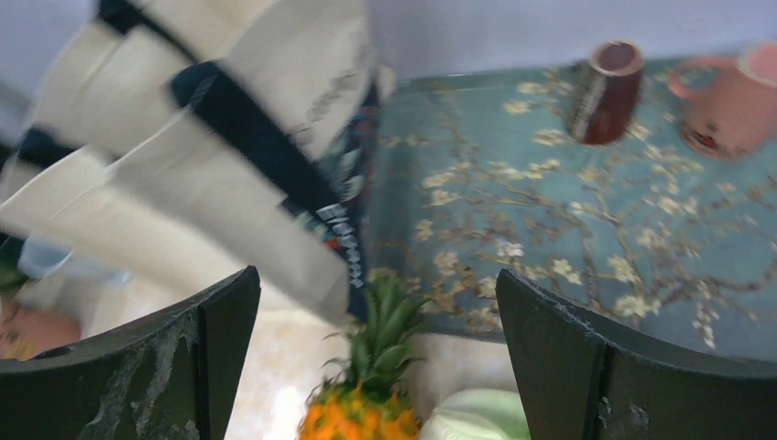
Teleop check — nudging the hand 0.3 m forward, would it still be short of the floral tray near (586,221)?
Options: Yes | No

No

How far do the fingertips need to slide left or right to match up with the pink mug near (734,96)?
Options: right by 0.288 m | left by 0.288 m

right by 0.288 m

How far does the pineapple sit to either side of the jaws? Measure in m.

left by 0.016 m

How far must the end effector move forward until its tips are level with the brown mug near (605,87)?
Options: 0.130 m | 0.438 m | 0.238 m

0.238 m

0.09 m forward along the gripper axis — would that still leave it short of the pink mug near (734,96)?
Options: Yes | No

Yes

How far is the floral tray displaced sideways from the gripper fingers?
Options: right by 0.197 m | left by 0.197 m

right by 0.197 m

